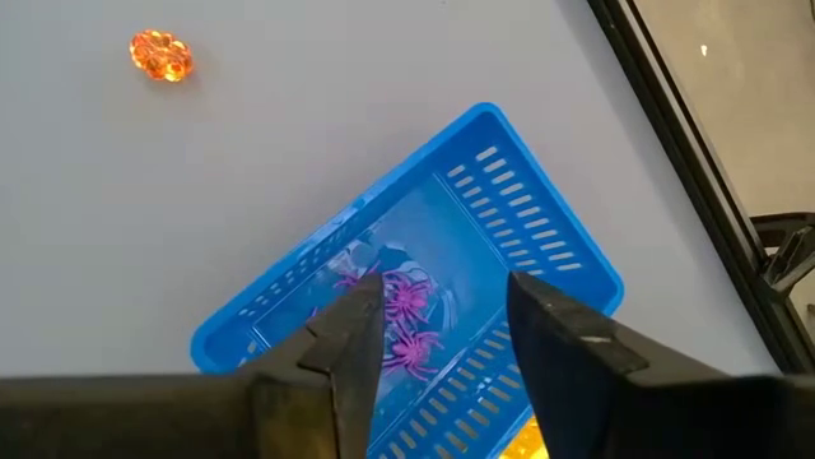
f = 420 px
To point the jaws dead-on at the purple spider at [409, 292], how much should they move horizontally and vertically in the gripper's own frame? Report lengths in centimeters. Move 0.8cm to the left and 5.1cm down.
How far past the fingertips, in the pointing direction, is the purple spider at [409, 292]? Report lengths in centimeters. The purple spider at [409, 292] is 9.3cm ahead.
